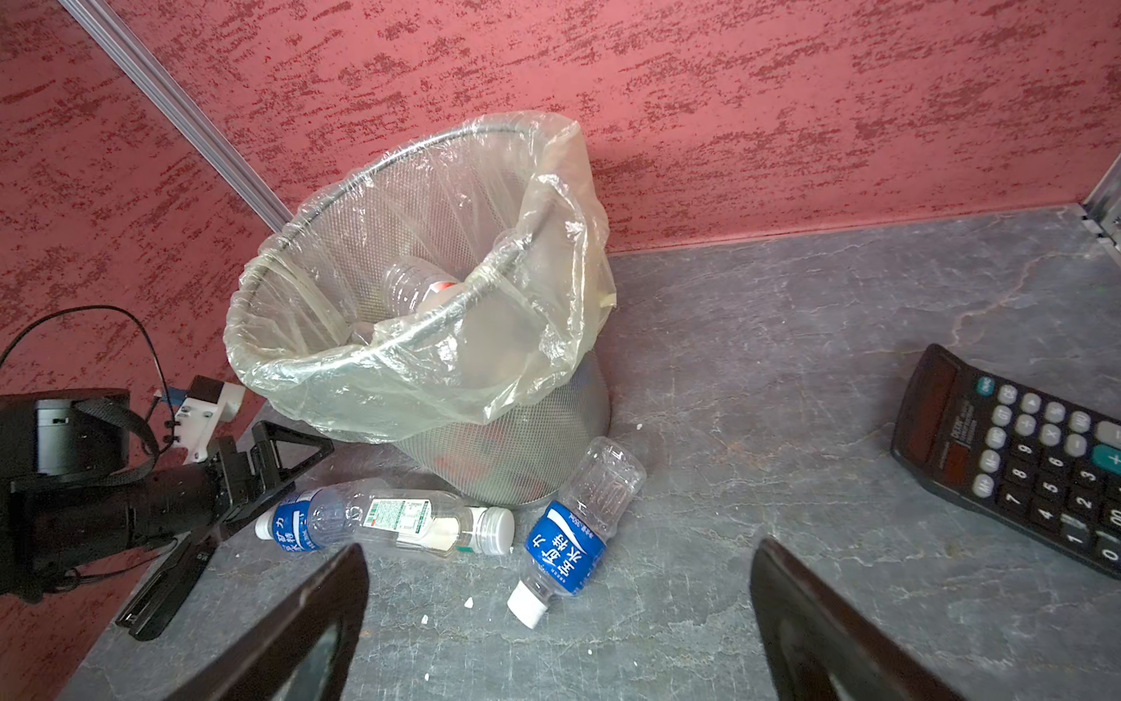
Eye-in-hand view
In the horizontal range covered by the small bottle at x=566, y=544 and the black calculator, is the small bottle at x=566, y=544 at the right or left end?
(A) left
(B) right
-> A
Which direction, left or right, should a viewer glance to move from the black calculator over to the small bottle at x=566, y=544 in this picture?
(A) right
(B) left
-> B
